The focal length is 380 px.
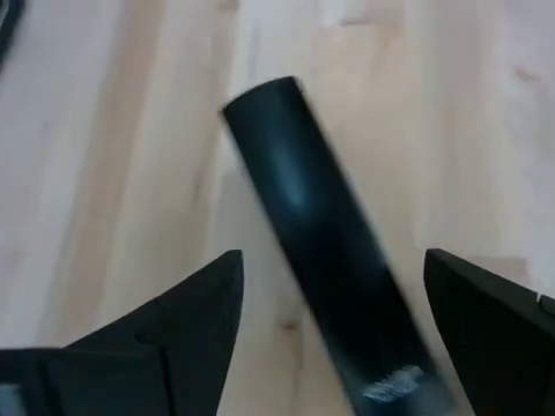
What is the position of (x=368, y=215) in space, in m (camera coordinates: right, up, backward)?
(0.039, -0.003, -0.158)

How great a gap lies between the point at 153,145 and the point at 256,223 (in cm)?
6.8

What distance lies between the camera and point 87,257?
0.576 feet

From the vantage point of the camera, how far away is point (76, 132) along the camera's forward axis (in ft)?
0.66

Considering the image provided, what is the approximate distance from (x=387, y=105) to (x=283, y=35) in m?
0.07

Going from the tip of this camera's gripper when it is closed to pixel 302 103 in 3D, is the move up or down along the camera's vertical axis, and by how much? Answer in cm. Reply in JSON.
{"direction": "up", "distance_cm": 5.1}

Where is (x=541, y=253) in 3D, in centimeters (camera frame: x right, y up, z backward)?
(10.4, -1.8, -13.9)

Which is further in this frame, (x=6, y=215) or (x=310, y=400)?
(x=6, y=215)

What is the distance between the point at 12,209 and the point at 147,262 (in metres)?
0.08

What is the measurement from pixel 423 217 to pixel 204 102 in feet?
0.40

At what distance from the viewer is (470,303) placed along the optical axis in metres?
0.08

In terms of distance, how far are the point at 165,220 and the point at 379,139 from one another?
10.4cm

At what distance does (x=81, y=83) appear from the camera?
0.698 ft

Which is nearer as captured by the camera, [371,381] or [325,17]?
[371,381]

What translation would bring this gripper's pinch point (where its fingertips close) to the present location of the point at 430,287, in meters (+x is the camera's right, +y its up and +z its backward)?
(0.023, -0.004, 0.007)

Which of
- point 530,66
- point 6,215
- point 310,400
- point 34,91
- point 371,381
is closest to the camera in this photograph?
point 371,381

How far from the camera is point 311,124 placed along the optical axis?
0.382 feet

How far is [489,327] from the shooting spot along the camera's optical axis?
7.4 cm

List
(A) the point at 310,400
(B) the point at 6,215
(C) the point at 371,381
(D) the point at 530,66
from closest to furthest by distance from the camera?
(C) the point at 371,381, (A) the point at 310,400, (D) the point at 530,66, (B) the point at 6,215

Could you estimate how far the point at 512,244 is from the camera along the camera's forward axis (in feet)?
0.47

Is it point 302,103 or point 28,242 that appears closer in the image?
point 302,103

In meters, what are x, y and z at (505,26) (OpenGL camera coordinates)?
(0.113, 0.090, -0.176)

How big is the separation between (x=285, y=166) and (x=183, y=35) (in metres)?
0.14

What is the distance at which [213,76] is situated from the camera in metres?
0.20

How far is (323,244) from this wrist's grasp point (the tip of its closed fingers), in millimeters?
10

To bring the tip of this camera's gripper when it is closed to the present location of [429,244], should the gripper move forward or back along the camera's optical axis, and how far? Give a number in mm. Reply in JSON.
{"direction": "forward", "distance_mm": 41}

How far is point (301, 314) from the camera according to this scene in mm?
150
